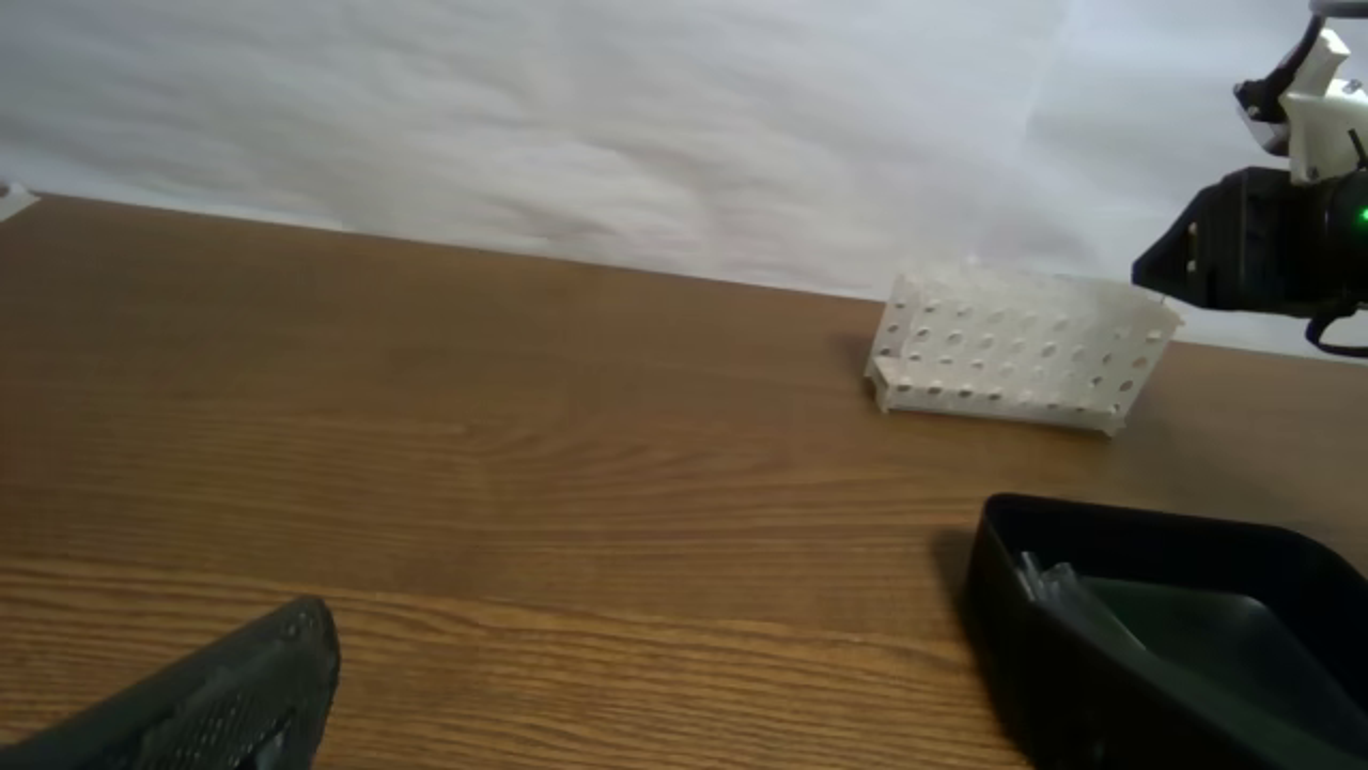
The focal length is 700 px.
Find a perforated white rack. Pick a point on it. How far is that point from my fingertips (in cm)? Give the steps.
Where the fingertips would meet: at (671, 643), depth: about 9.6 cm
Perforated white rack: at (1005, 343), depth: about 46.2 cm
Ahead = object depth - fingertip depth = 46.2 - 9.6 = 36.6 cm
Right of the fingertips: about 22.5 cm
Down from the fingertips: about -6.5 cm
Total distance = sqrt(ahead^2 + right^2 + down^2) = sqrt(36.6^2 + 22.5^2 + (-6.5)^2) = 43.5 cm
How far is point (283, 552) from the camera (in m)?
0.31
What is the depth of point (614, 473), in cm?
39.0
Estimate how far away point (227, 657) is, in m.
0.08
